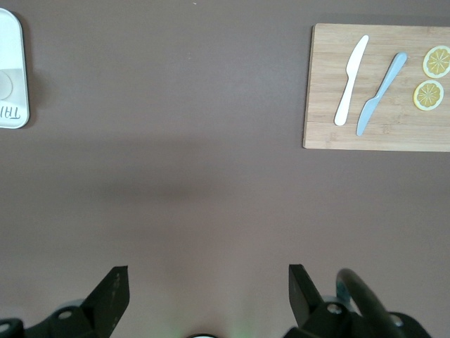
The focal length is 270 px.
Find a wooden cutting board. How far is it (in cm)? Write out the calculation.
Pixel: (399, 126)
Edge pixels: (376, 149), (379, 25)
Size in pixels = √((379 - 376)² + (149 - 25)²) = 124 px
Real size ≈ 24.0 cm
Depth = focal length × real size / size in pixels = 270 × 24.0 / 124 = 52.3 cm
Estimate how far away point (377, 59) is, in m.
0.528
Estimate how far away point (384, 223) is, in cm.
61.6
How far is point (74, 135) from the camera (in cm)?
56.5
